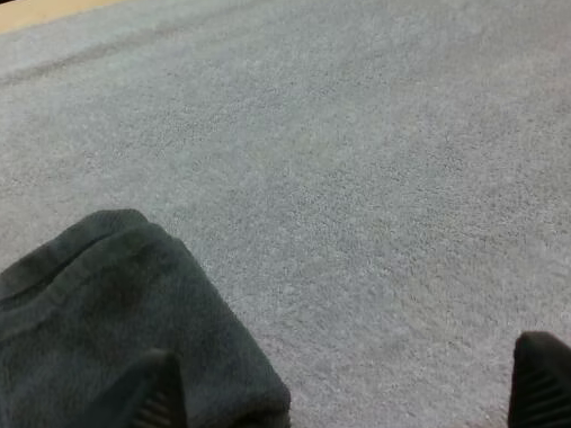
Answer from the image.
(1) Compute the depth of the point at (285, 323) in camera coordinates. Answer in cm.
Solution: Around 32.6 cm.
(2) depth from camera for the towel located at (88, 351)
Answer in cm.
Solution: It's 30.8 cm away.
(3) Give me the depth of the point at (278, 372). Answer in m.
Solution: It's 0.309 m away.
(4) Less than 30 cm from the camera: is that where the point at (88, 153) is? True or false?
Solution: False.
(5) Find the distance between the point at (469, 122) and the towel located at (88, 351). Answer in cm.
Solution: Somewhere around 24.9 cm.
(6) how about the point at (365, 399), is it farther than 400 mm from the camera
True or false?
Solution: False.
